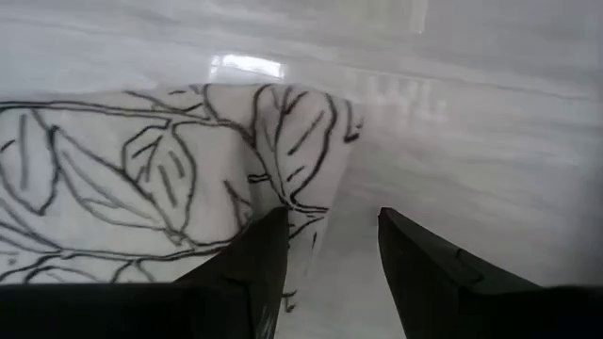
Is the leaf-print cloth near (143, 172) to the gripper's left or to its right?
Hmm, left.
